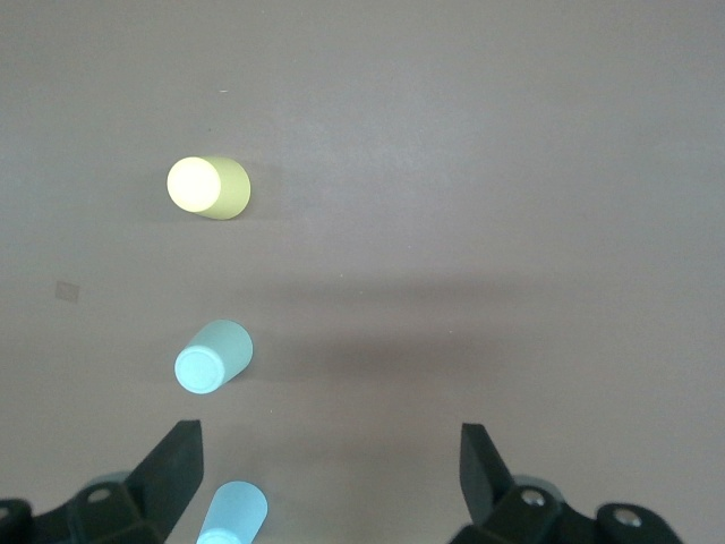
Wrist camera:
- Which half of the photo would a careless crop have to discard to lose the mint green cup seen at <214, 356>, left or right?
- Left.
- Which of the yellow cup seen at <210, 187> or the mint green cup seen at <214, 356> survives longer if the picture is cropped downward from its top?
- The mint green cup.
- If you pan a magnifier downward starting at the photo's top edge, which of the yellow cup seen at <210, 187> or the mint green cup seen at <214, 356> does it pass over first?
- The yellow cup.
